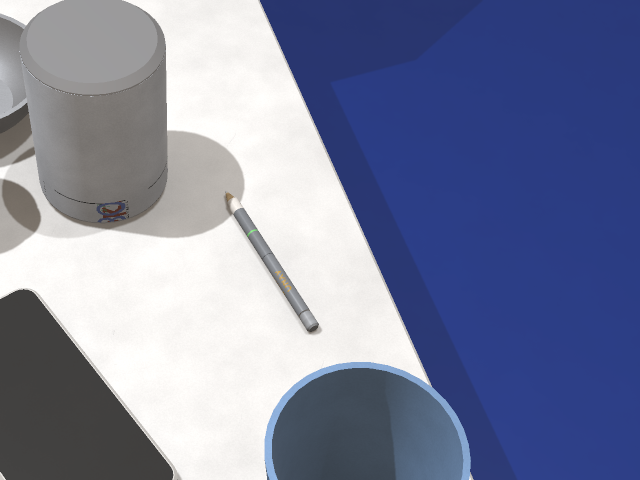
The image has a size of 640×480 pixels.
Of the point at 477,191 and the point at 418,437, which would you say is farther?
the point at 477,191

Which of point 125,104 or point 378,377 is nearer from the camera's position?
point 378,377

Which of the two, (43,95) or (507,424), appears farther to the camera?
(507,424)

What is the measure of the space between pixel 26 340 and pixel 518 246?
3.277 feet

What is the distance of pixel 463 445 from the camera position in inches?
17.71

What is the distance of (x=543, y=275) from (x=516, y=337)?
110mm

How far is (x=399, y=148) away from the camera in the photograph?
156.9 cm

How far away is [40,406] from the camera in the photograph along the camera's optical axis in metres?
0.550

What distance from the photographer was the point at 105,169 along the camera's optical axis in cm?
59.4

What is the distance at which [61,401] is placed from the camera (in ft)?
1.815

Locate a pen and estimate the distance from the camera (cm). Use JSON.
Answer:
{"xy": [272, 263], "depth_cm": 62.0}

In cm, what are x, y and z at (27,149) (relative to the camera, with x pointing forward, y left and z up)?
(66.3, 17.5, 5.4)

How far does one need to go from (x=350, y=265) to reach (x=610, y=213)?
0.978 meters

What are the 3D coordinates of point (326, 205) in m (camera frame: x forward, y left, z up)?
(0.659, -0.004, 0.020)

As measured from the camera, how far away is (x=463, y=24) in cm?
174.6

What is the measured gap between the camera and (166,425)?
0.560m

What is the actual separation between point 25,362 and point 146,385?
0.204 feet

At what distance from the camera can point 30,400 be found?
552 millimetres
